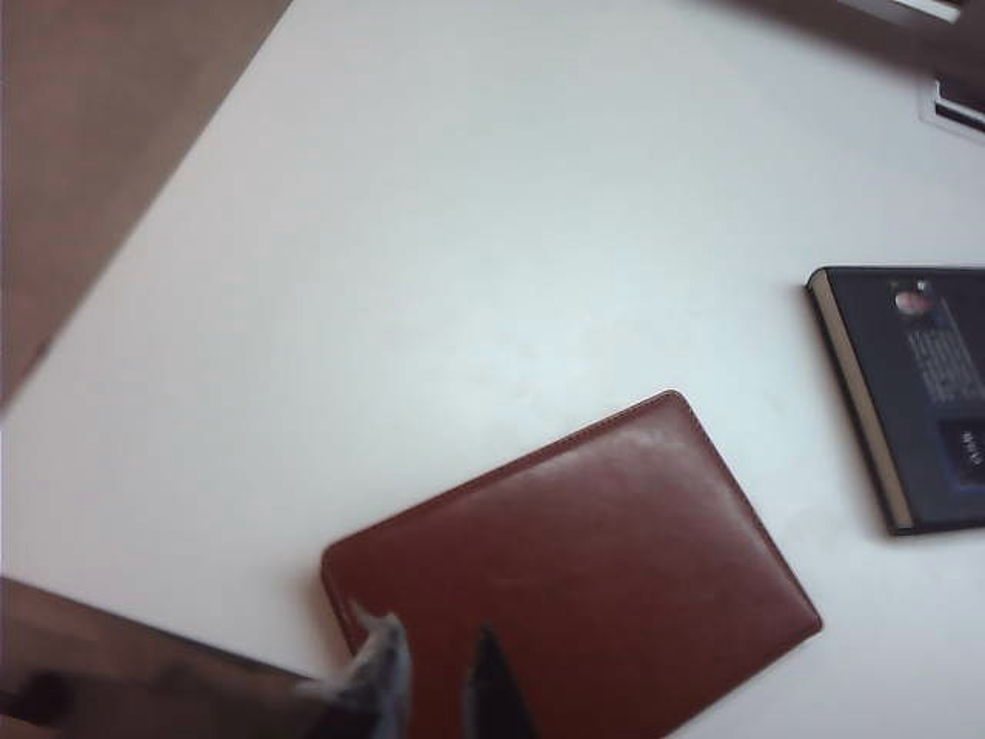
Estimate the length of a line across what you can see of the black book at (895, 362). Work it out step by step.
Real size ≈ 18.4 cm
Edge pixels: (895, 267), (895, 535)
Size in the image = 535 - 267 = 268 px
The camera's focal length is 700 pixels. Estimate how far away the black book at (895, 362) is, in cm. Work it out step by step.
Distance from the camera = focal length · real size / size in the image = 700 · 18.4 / 268 = 48.1 cm
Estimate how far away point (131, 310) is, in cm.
38.8
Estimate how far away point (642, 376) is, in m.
0.435
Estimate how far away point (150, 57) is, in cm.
47.8
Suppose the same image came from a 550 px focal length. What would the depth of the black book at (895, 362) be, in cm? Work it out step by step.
Distance from the camera = focal length · real size / size in the image = 550 · 18.4 / 268 = 37.8 cm
